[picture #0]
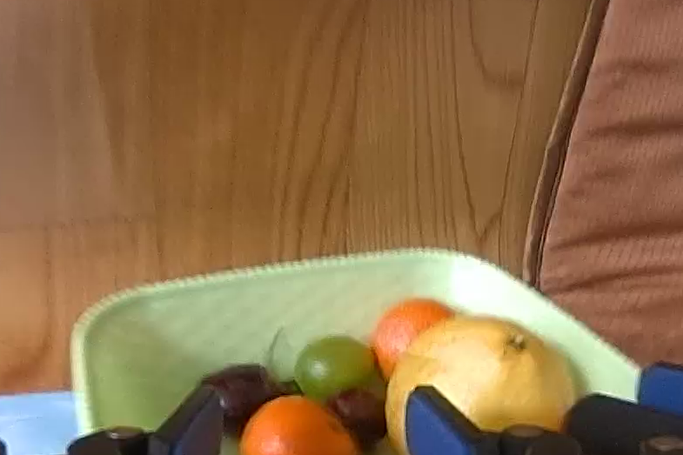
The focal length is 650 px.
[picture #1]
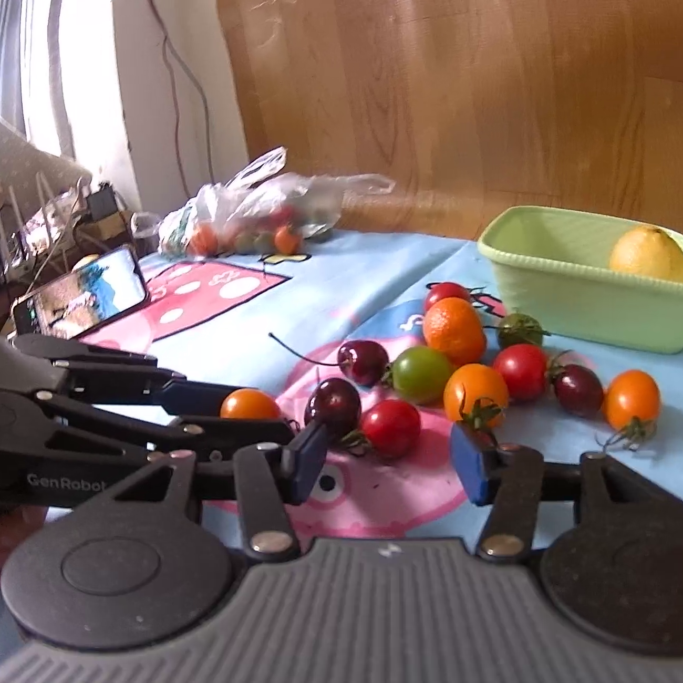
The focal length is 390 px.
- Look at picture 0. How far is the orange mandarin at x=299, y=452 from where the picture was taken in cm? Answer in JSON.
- {"answer_cm": 18.7}
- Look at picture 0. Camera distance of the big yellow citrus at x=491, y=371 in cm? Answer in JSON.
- {"answer_cm": 19.0}
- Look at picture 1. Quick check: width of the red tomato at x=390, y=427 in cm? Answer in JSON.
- {"answer_cm": 2.4}
